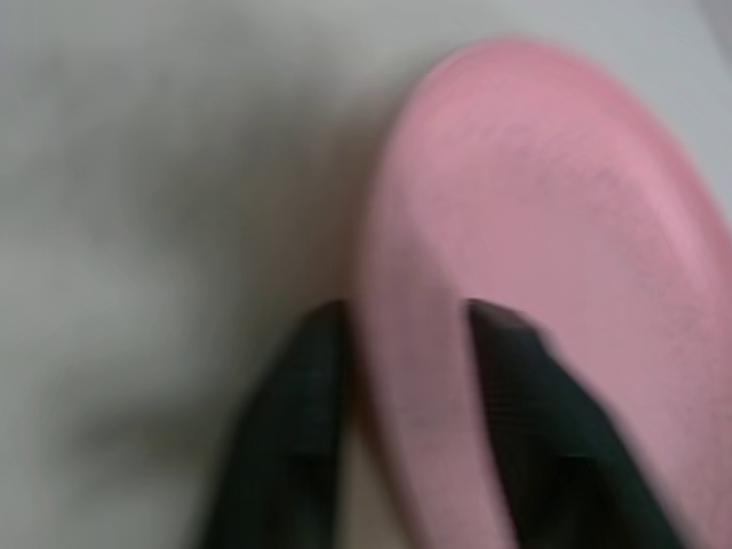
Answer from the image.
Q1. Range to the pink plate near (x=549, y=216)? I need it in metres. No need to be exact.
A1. 0.17 m

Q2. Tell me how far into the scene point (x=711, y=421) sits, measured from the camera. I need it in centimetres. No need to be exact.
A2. 19 cm

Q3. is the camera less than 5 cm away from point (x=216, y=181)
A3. no

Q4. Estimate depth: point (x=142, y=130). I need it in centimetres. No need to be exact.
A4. 10 cm

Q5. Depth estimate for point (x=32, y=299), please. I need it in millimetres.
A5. 83 mm

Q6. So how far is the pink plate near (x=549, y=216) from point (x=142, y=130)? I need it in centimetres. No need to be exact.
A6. 14 cm

